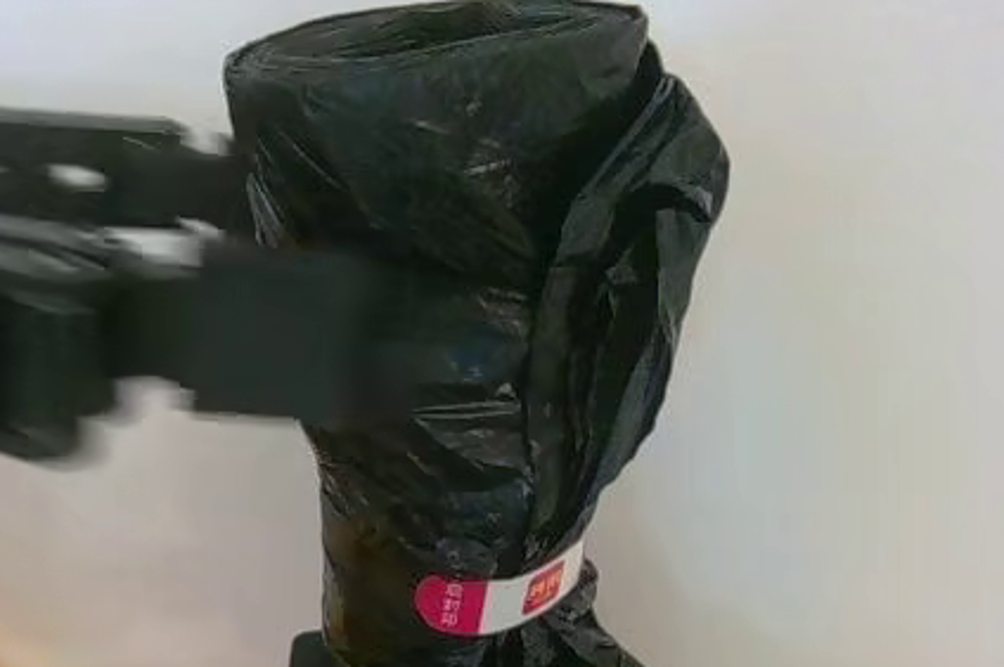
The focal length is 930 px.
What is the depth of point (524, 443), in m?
0.126
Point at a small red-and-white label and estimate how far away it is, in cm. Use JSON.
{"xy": [498, 597], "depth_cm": 14.1}
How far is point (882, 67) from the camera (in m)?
0.159
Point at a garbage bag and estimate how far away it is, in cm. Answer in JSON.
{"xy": [465, 365], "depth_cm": 11.7}
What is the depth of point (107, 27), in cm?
23.7
